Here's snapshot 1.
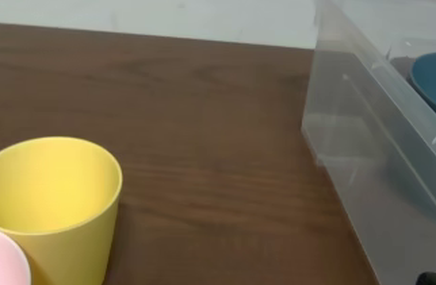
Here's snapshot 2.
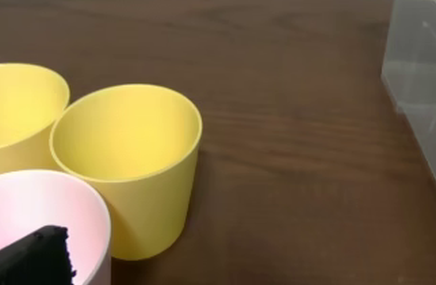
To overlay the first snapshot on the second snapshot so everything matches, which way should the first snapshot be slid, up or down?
up
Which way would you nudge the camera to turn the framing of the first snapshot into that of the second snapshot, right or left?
left
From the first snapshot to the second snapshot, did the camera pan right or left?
left
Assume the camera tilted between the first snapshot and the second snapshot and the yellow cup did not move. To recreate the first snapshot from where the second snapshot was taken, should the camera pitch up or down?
up
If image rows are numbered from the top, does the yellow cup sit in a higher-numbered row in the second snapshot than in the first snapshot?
no
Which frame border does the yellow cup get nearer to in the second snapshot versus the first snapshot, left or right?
right
